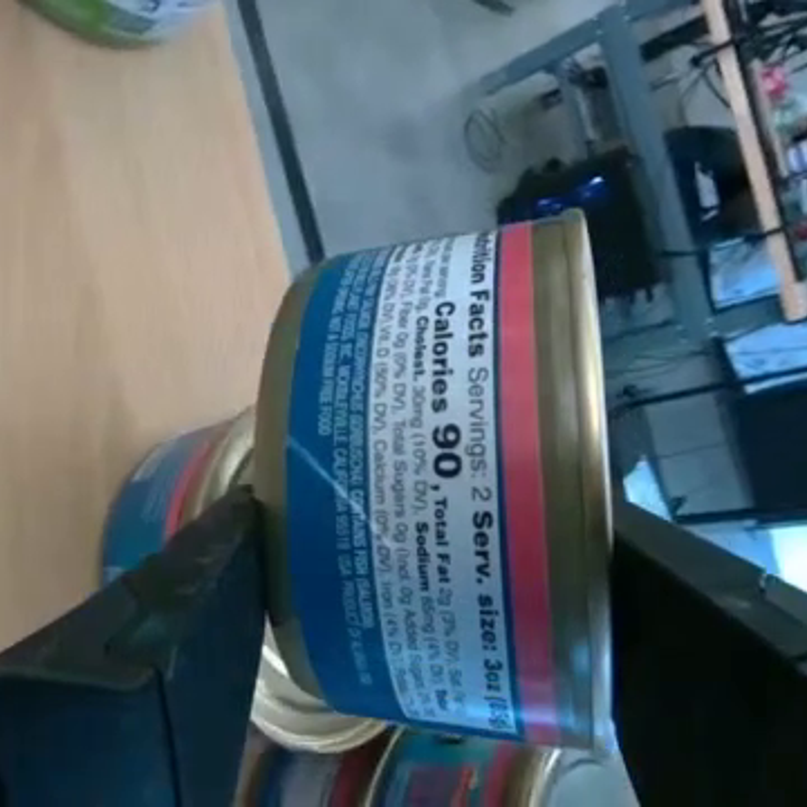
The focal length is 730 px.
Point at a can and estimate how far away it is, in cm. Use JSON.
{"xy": [433, 469], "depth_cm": 8.3}
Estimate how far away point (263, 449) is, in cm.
9.2
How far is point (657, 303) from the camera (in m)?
2.566
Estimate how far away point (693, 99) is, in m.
2.577
